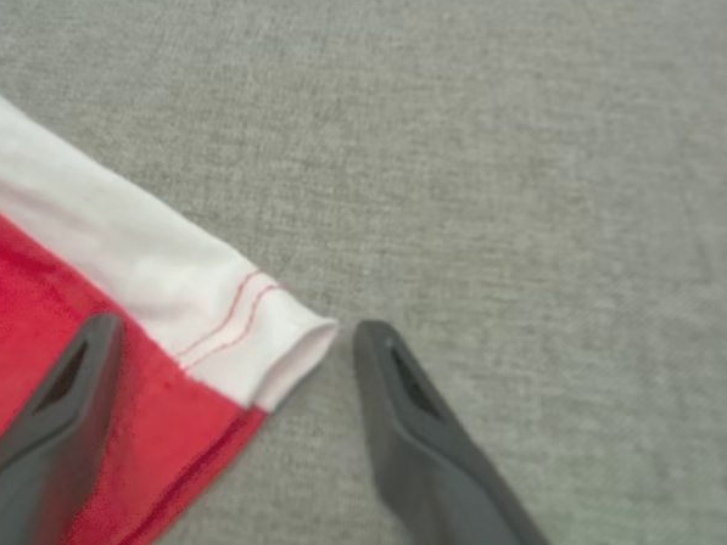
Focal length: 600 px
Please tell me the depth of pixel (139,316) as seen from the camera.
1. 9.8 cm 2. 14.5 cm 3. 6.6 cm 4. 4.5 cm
1. 9.8 cm
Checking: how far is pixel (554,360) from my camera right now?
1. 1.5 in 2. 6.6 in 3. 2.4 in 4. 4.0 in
4. 4.0 in
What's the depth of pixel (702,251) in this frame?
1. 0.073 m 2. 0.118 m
2. 0.118 m
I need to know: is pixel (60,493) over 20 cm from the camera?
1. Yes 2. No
2. No
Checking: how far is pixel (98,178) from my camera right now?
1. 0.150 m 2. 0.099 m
2. 0.099 m
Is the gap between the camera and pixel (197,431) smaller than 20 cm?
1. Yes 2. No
1. Yes
